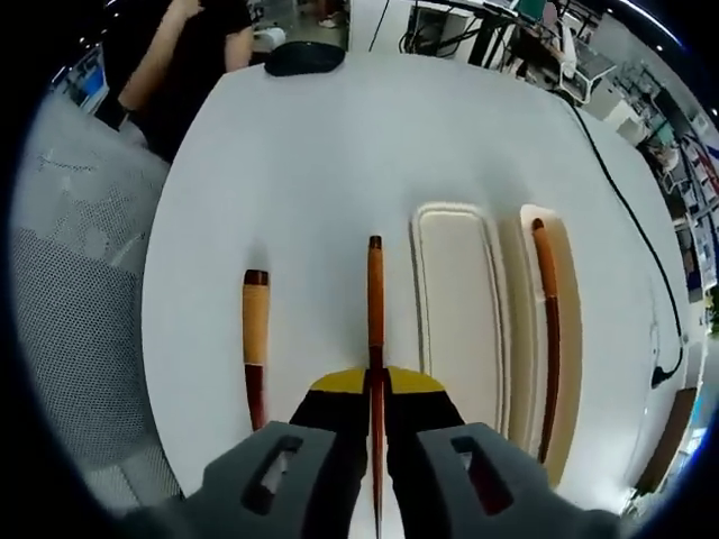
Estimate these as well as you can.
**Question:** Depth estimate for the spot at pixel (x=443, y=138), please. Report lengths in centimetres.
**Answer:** About 18.1 cm.

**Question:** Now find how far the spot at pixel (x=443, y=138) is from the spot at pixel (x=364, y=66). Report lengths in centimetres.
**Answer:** About 15.6 cm.

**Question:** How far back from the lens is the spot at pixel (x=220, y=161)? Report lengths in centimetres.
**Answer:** About 16.2 cm.

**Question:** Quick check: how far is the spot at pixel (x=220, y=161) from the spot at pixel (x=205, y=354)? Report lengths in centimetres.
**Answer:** About 15.5 cm.

